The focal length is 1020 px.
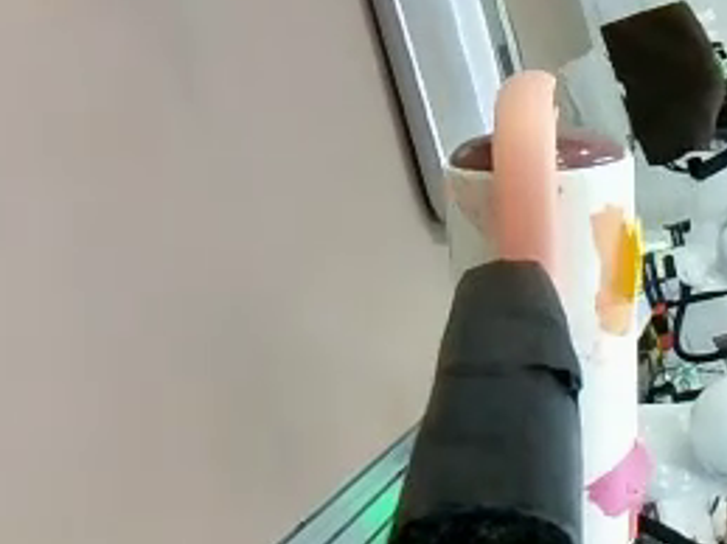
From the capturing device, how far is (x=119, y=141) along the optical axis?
48.7 cm

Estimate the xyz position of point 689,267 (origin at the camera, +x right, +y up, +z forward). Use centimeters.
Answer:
(75.6, 1.6, 229.3)

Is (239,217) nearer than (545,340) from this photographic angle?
No

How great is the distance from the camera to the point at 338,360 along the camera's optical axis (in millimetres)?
651

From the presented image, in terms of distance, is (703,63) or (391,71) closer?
(391,71)

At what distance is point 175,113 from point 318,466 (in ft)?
0.723

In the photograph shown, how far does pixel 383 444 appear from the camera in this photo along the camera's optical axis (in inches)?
26.81

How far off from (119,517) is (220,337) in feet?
0.437

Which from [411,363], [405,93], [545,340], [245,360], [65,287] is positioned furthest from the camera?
[405,93]

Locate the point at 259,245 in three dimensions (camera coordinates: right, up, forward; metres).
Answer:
(-0.060, 0.016, 0.590)

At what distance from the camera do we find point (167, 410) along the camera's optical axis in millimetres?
473

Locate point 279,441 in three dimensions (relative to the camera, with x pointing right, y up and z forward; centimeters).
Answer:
(-4.7, -9.4, 56.0)

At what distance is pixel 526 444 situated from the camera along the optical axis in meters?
0.101

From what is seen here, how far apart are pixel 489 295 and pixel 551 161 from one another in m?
0.043

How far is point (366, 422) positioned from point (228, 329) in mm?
160

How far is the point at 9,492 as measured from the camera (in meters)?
0.368

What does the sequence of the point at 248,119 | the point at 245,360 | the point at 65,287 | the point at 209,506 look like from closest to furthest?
the point at 65,287 → the point at 209,506 → the point at 245,360 → the point at 248,119

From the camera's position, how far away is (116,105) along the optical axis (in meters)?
0.492

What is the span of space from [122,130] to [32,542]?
21.2 cm

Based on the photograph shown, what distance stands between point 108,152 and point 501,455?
0.410 metres

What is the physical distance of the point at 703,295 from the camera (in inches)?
93.96

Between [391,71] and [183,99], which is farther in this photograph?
[391,71]

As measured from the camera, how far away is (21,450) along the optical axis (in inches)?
14.91
